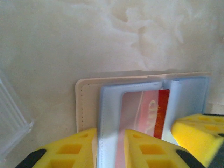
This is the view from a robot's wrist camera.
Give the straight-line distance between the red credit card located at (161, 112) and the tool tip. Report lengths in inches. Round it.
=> Approx. 2 inches
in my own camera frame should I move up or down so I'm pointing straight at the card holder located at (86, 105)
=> Up
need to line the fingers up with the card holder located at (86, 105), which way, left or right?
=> Left
